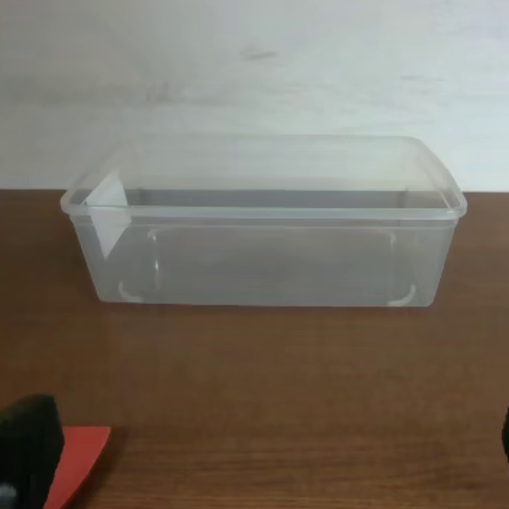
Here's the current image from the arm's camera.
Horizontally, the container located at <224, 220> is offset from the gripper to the left.
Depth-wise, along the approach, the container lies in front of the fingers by 0.257 metres.
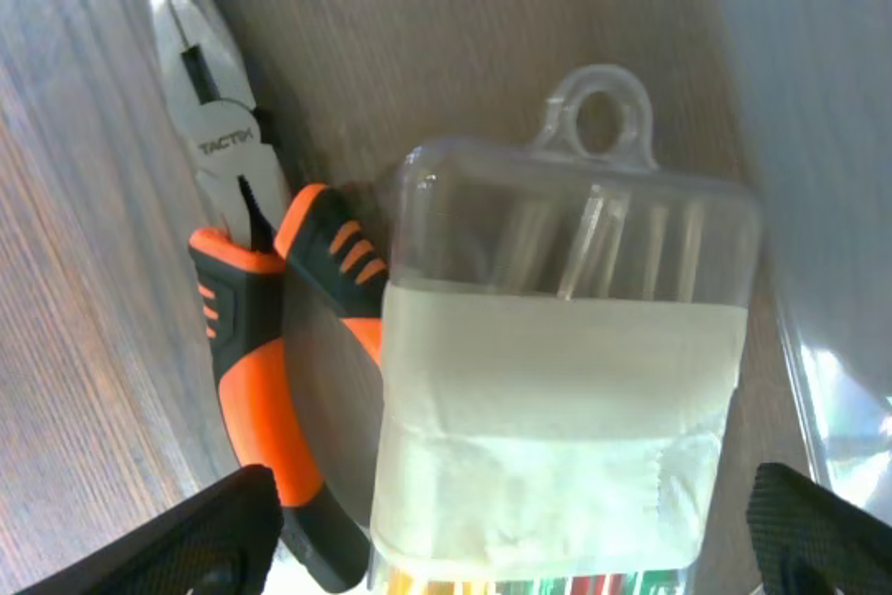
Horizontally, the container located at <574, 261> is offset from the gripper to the right.
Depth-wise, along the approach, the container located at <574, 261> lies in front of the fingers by 0.015 metres.
